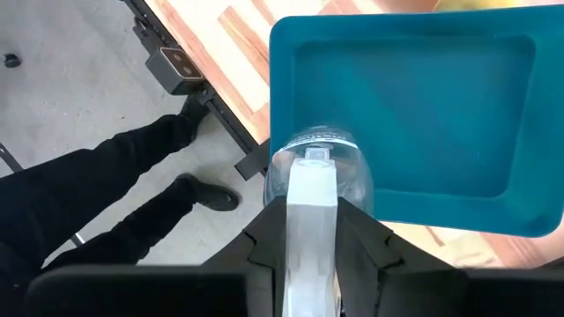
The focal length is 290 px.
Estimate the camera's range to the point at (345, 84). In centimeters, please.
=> approx. 31.5 cm
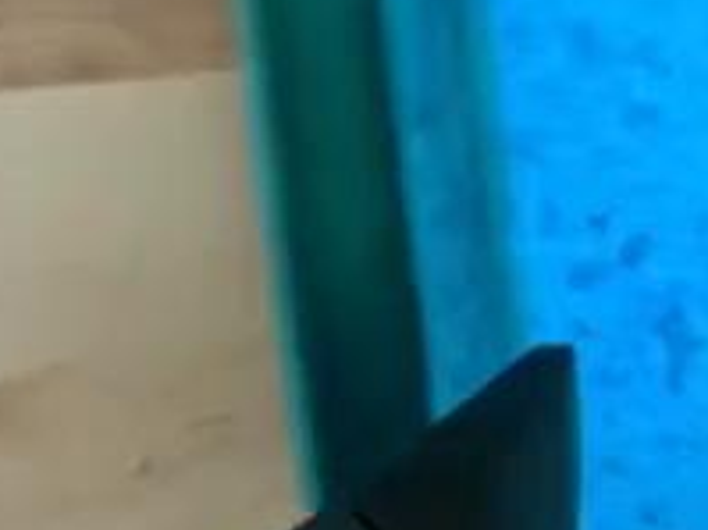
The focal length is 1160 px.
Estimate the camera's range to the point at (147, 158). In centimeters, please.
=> approx. 19.2 cm
